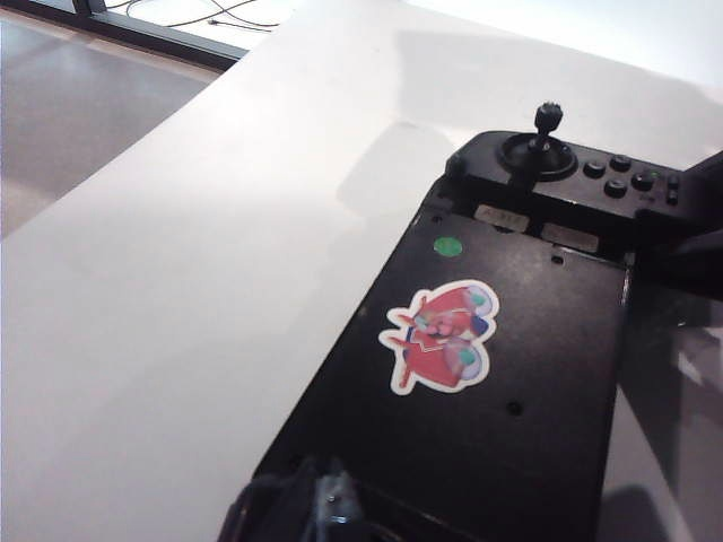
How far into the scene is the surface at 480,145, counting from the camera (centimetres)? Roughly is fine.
Around 21 cm.
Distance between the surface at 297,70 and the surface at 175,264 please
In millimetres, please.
Around 170 mm.
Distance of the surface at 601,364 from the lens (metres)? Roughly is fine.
Around 0.15 m.
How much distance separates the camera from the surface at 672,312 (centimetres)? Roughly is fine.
Around 21 cm.
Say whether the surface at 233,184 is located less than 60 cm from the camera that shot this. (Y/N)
Y.
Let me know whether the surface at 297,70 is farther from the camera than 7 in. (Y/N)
Y.
